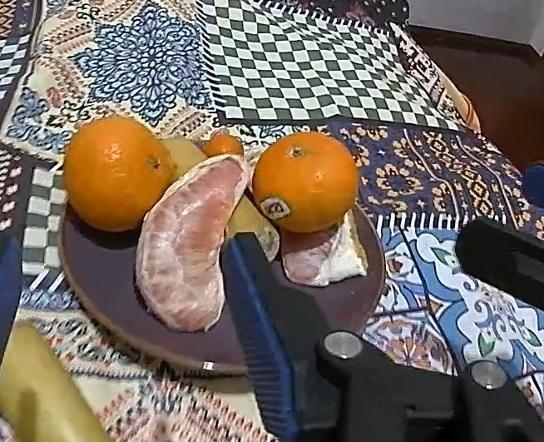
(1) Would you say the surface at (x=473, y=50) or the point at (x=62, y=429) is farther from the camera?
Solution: The surface at (x=473, y=50)
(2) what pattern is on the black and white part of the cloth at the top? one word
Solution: checkered
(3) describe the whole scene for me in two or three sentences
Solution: a dark round plate holds two large oranges, a big peeled citrus segment, another piece of peeled citrus and some other fruit. it rests on a colorful patchwork-style cloth with floral and checked sections, and part of a long yellowish object shows at the lower left. black gripper parts with blue edges come in from the bottom and right.
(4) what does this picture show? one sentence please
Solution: a dark plate of fruit, including whole oranges and peeled citrus pieces, sits on a patterned cloth with a black gripper reaching in.
